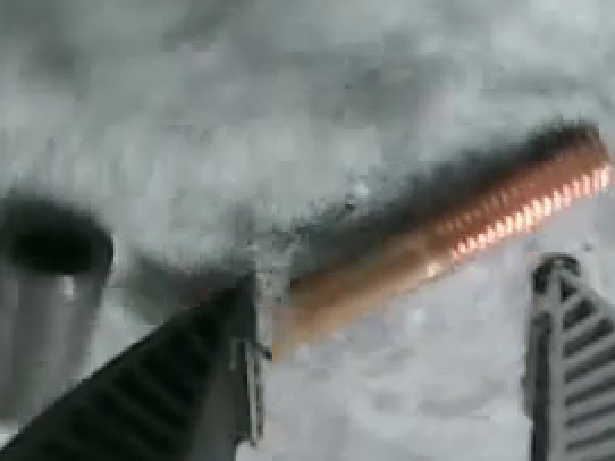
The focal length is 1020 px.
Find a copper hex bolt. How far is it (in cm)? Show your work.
Location: (337, 296)
Endpoints: (277, 328), (606, 153)
Span in pixels = sqrt((606 - 277)**2 + (328 - 153)**2) = 373 px
Actual span ~ 6.6 cm
Depth = focal length * actual span / span in pixels = 1020 * 6.6 / 373 = 18.0 cm
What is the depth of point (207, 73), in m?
0.17
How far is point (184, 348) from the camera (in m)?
0.12
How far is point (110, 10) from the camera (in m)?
0.16
